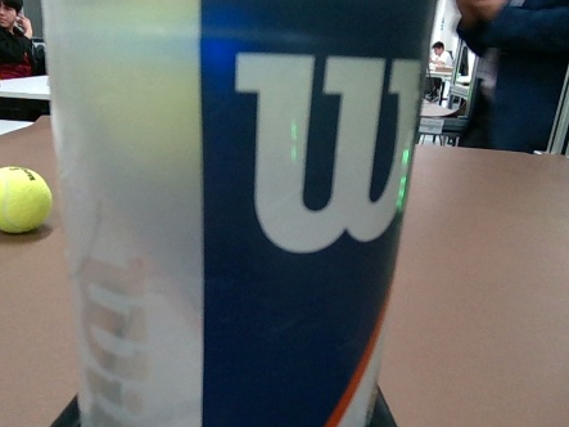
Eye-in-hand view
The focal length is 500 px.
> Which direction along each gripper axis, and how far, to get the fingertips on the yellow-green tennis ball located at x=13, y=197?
232 millimeters to the left, 64 millimeters up, 318 millimeters forward.
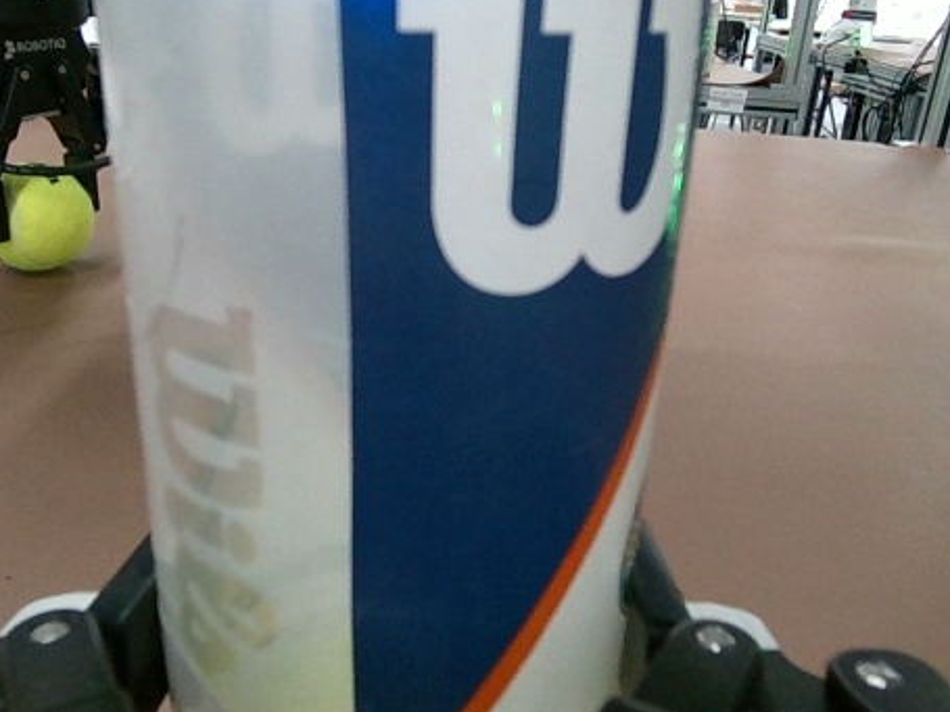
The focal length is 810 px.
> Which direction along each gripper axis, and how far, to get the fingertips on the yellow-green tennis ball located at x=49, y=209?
230 millimeters to the left, 68 millimeters up, 316 millimeters forward.
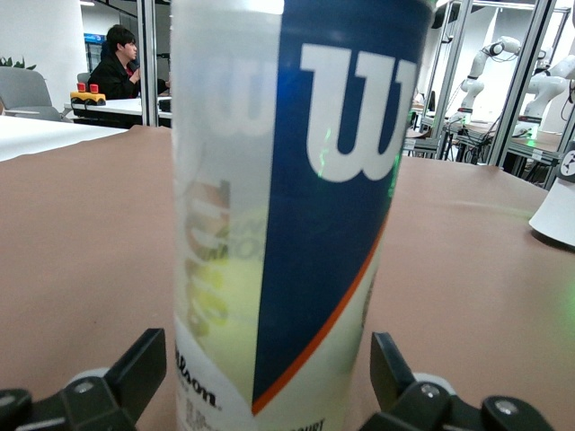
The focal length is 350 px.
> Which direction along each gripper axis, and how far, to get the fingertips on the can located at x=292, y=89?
11 millimeters to the right, 98 millimeters up, 79 millimeters back.
